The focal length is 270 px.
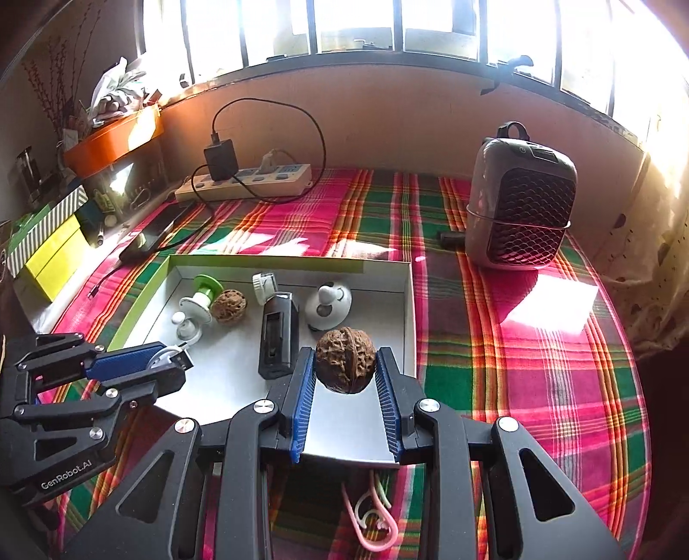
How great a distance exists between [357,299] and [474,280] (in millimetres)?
119

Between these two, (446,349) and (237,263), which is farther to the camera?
(237,263)

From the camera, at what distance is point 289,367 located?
0.549 ft

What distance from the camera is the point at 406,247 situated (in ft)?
0.907

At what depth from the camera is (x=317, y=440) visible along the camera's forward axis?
14.8 cm

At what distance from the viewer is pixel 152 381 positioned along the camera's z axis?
0.109 m

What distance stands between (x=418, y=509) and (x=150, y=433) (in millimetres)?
199

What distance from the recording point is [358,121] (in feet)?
1.270

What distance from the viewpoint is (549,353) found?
173 mm

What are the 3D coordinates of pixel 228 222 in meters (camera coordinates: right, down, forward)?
(-0.158, -0.092, 0.337)

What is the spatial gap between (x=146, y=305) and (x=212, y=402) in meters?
0.122

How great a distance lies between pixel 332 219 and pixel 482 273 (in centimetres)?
18.8

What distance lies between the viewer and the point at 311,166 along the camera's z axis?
0.459 meters

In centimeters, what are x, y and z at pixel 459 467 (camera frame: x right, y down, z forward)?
(2.9, 4.5, 5.1)

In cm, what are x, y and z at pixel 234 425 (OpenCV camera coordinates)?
(-3.3, 4.1, 6.7)

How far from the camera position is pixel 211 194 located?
393 millimetres

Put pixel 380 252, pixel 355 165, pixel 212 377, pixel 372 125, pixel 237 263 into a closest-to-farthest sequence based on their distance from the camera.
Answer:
pixel 212 377, pixel 237 263, pixel 380 252, pixel 372 125, pixel 355 165

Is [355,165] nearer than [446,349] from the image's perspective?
No

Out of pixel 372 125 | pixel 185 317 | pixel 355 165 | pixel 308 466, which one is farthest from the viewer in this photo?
pixel 355 165

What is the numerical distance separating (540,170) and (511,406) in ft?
0.626

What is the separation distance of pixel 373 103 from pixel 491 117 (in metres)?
0.199

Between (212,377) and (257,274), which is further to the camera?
(257,274)

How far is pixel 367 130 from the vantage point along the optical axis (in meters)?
0.396
